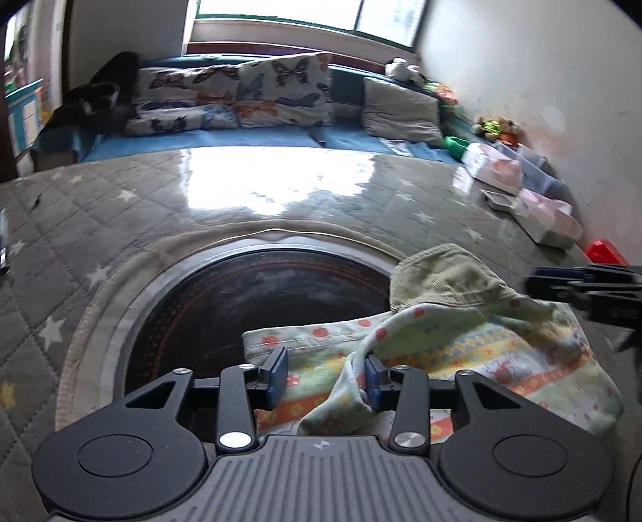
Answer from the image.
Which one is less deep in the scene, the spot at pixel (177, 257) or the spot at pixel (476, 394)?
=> The spot at pixel (476, 394)
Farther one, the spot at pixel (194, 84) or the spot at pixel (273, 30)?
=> The spot at pixel (273, 30)
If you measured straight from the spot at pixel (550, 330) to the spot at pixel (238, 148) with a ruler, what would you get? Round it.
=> ~43 centimetres
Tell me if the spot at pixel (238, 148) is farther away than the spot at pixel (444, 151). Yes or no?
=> No
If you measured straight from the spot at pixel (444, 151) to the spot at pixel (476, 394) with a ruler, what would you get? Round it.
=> ~195 centimetres
